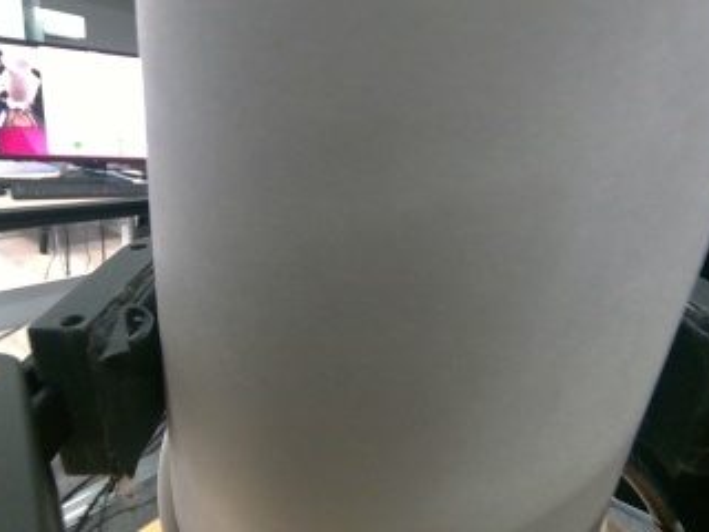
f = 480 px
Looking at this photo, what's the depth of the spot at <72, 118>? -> Its depth is about 60.8 inches.
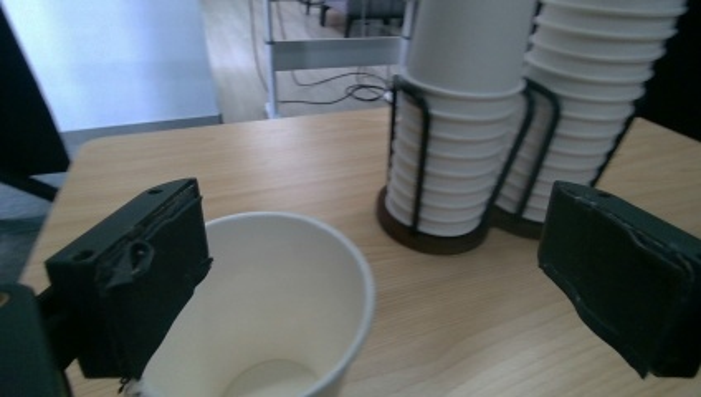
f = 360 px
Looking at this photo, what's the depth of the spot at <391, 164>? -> Its depth is about 13.0 inches.
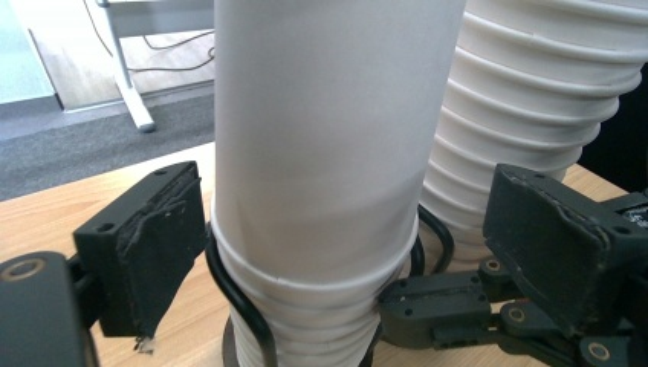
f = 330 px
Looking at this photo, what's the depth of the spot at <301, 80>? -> Its depth is about 3.1 inches.
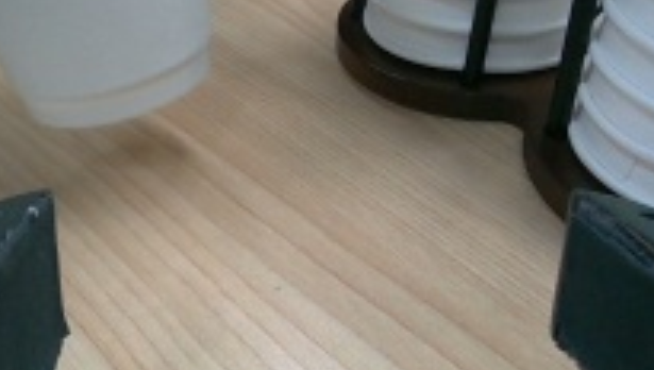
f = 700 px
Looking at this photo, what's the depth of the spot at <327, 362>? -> Its depth is about 6.9 inches.
